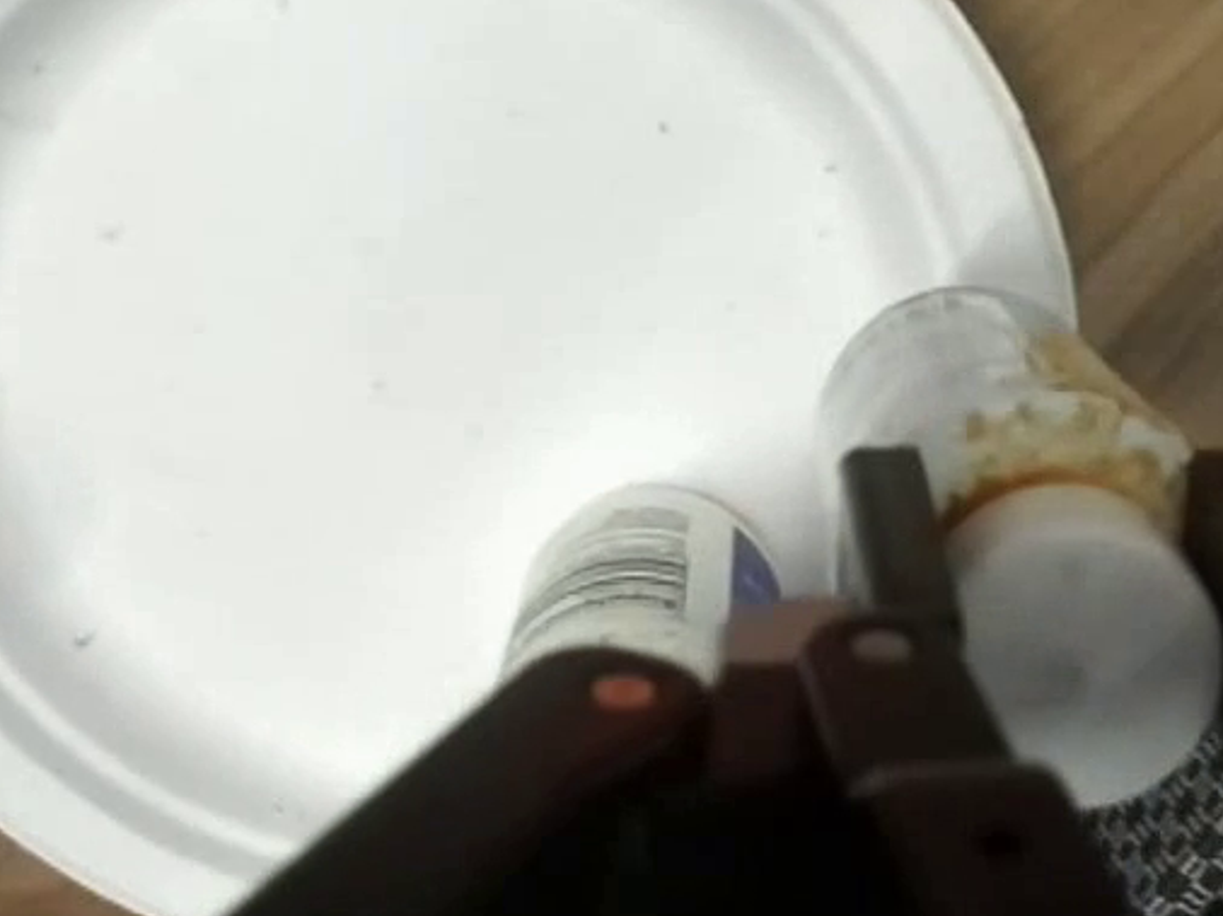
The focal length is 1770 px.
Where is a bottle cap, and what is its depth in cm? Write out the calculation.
Pixel: (1084, 600)
Edges: (1014, 491), (1164, 775)
Span in the image = √((1164 - 1014)² + (775 - 491)²) = 321 px
True span ≈ 2.8 cm
Distance from the camera = focal length × true span / span in the image = 1770 × 2.8 / 321 = 15.4 cm
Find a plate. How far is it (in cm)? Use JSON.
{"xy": [385, 124], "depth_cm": 29.5}
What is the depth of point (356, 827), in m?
0.106
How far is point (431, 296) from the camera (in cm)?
30.4
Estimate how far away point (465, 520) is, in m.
0.316
